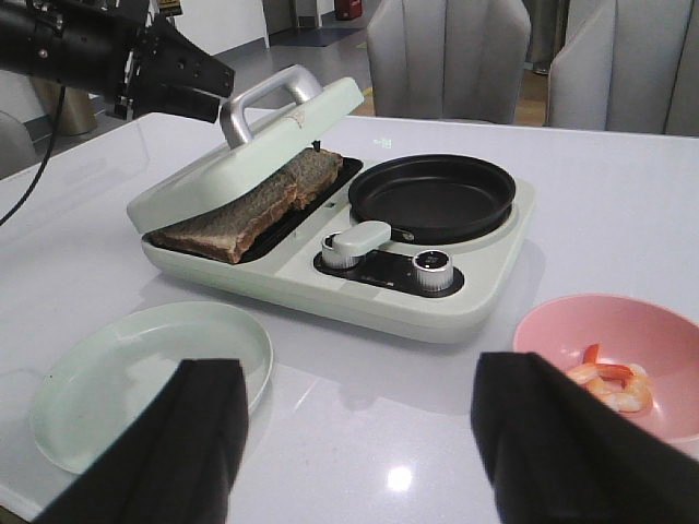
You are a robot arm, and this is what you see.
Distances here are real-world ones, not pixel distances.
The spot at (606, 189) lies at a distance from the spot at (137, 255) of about 56 centimeters.
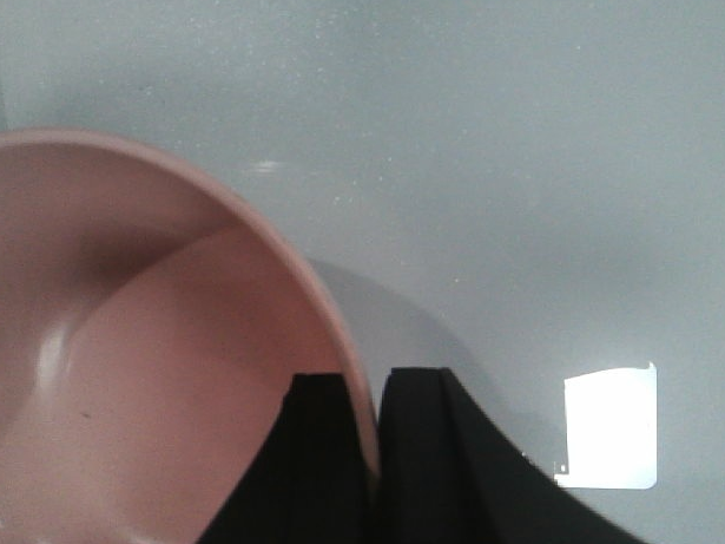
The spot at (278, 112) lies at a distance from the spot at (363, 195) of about 3 centimeters.
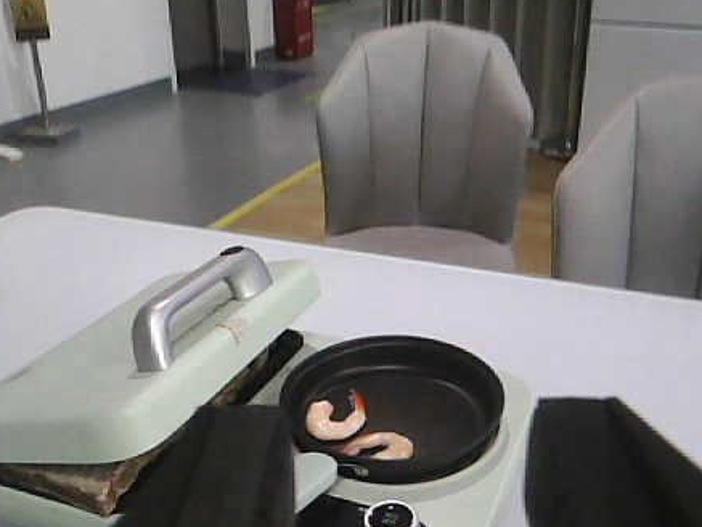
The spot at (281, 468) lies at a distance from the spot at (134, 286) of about 87 centimeters.
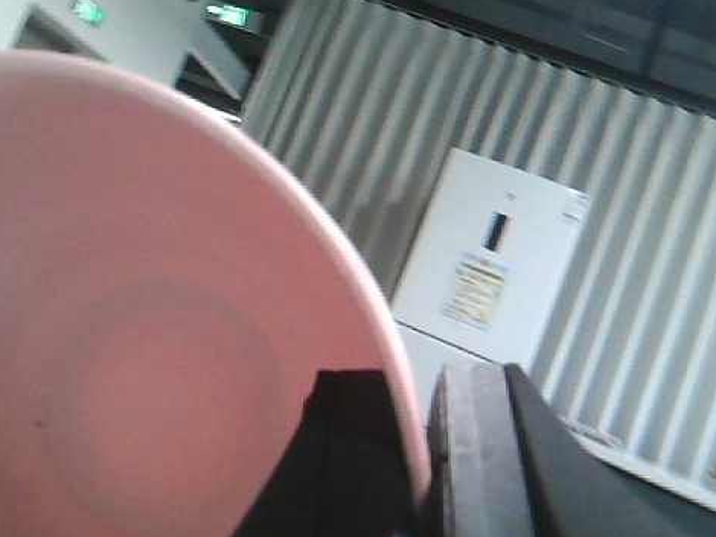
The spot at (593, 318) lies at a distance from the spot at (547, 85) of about 115 centimeters.
